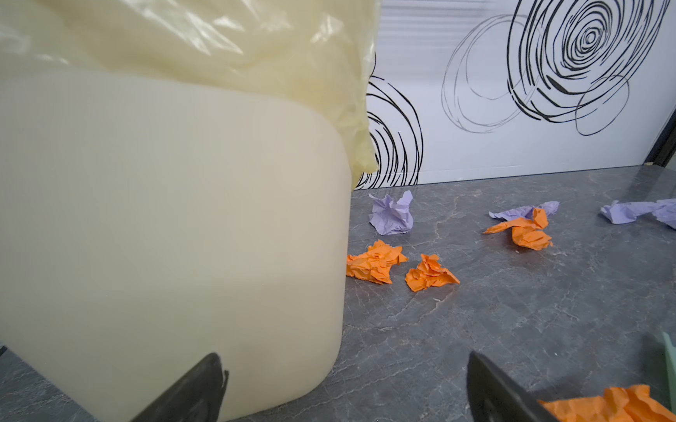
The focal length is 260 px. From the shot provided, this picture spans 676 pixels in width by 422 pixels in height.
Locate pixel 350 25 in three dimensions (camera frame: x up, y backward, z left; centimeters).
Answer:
(6.0, -9.1, -0.4)

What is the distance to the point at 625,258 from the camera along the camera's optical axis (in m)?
0.329

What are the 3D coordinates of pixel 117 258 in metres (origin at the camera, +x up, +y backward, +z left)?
(-0.016, -0.097, 0.080)

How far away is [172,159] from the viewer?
86 millimetres

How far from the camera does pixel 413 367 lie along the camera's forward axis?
8.67 inches

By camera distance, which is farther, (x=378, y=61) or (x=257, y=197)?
(x=378, y=61)

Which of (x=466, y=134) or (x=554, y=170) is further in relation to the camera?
(x=554, y=170)

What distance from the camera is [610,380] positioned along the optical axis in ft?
0.679

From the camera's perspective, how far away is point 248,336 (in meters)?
0.140

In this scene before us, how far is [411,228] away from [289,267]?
284mm

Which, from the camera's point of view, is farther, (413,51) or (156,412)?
(413,51)

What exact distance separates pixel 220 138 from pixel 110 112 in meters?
0.028

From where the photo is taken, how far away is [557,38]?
1.574 ft

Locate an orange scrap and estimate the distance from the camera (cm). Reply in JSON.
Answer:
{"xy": [618, 416], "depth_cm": 15.9}

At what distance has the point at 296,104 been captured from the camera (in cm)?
9.2

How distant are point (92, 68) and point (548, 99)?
0.704 meters

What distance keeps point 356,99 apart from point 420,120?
449mm

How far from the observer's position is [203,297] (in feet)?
0.382
